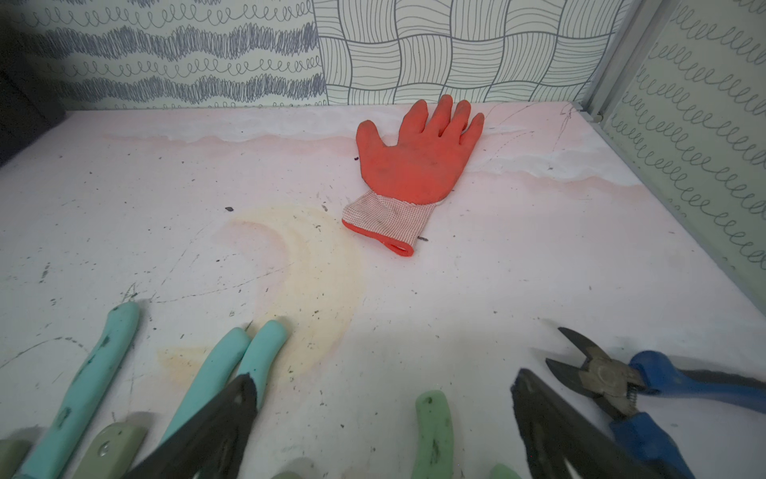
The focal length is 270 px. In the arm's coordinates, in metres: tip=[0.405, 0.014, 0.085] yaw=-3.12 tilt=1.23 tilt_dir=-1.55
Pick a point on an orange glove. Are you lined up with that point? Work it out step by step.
Orange glove: at (411, 173)
Going straight down, the gripper lands at: (381, 430)
Gap right in the image ≈ 0.028 m
Gap up in the image ≈ 0.178 m
Image right, in the arm's axes = (cos(yaw), sin(yaw)) = (cos(-3.12), sin(-3.12)) = (-1.000, -0.022)
Image up, in the arm's axes = (-sin(yaw), cos(yaw)) = (0.022, -1.000)
Move = gap right × image right + gap up × image up = 0.028 × (-1.000, -0.022) + 0.178 × (0.022, -1.000) = (-0.024, -0.179) m
New position = tip + move = (0.405, 0.014) + (-0.024, -0.179) = (0.381, -0.165) m
Distance to move = √((-0.024)² + (-0.179)²) = 0.181 m
Lined up (within 0.02 m)? 0.181 ≥ 0.02, so no
